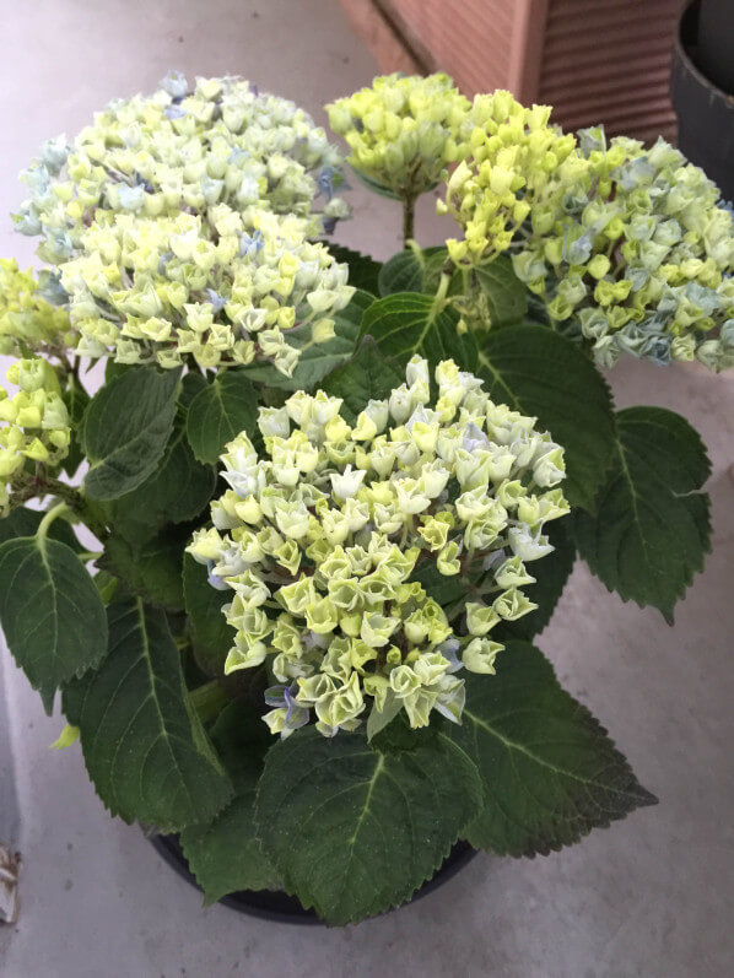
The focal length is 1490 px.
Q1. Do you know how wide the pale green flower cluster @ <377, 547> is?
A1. 5.4 inches.

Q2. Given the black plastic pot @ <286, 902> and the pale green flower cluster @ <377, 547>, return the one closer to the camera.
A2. The pale green flower cluster.

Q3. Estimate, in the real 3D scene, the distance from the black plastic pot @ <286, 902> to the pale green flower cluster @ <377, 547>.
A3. 14.2 inches.

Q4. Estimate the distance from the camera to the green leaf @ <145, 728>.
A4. 29.0 inches.

